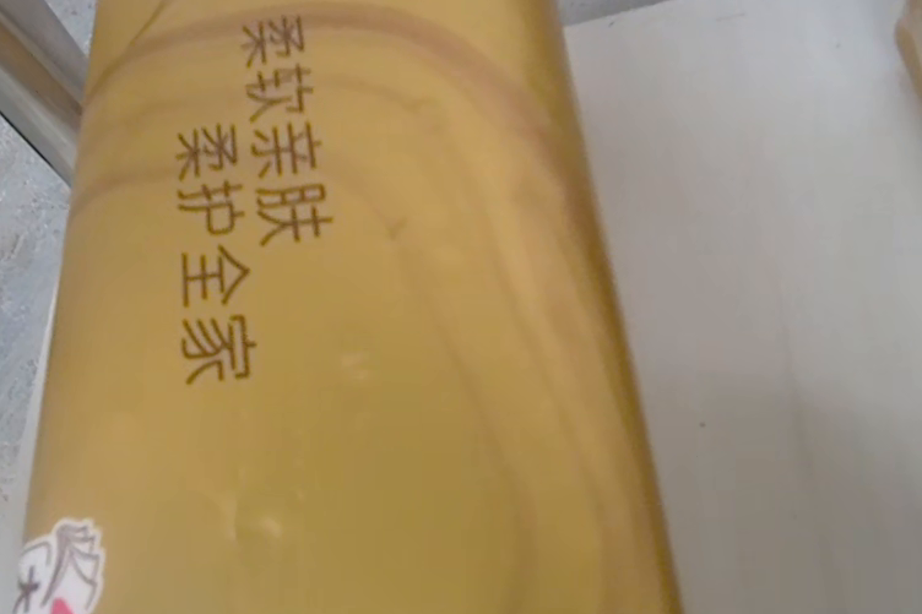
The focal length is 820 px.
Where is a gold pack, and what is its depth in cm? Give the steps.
Pixel: (341, 392)
Edges: (38, 409), (616, 298)
Size in pixels = sqrt((616 - 38)**2 + (409 - 298)**2) = 589 px
Real size ~ 7.7 cm
Depth = focal length * real size / size in pixels = 820 * 7.7 / 589 = 10.7 cm
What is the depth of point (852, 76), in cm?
18.0
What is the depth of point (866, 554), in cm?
14.2
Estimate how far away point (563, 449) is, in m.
0.089
